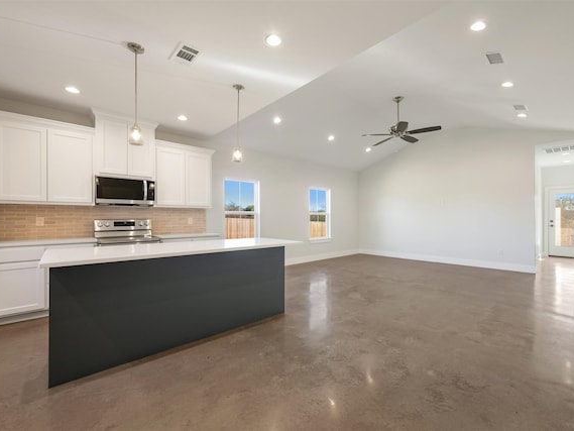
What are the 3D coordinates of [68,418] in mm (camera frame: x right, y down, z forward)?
(-1402, 1300, 1813)

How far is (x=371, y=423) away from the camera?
67.6 inches

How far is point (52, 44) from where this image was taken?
2.51 metres

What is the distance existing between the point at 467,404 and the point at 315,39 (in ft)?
9.87

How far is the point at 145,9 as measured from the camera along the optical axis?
204 centimetres

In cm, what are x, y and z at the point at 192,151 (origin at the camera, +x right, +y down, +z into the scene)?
(-167, -112, 493)

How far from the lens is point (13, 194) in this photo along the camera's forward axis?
3455 mm

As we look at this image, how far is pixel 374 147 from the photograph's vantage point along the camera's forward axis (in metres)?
7.61

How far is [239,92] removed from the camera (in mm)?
3400

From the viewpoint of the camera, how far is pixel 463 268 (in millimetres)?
6448

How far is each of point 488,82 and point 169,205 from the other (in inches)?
201

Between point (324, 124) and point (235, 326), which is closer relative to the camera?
point (235, 326)

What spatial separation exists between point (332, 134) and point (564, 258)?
7.99 metres

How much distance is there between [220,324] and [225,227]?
10.2ft

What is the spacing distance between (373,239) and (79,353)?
26.3 ft

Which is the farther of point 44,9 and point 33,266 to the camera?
point 33,266

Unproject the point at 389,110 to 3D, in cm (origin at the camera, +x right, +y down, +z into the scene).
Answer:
(208, -212, 552)

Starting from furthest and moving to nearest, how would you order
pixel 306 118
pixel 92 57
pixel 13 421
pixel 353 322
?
1. pixel 306 118
2. pixel 353 322
3. pixel 92 57
4. pixel 13 421

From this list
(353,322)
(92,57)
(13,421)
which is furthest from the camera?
(353,322)

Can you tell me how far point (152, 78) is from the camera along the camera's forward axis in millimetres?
3101

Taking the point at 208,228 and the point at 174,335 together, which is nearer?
the point at 174,335

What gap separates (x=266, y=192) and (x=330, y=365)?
477cm

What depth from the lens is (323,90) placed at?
4.48 m
